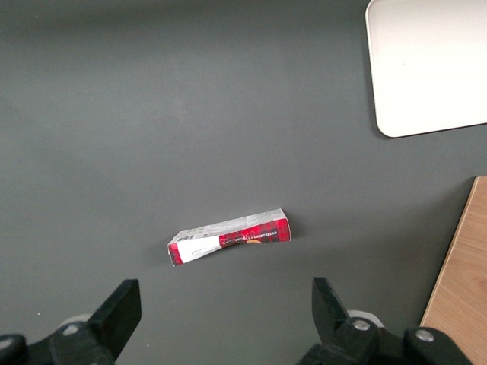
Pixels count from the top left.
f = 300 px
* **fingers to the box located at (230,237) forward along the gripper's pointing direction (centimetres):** 32
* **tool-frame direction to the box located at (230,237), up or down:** down
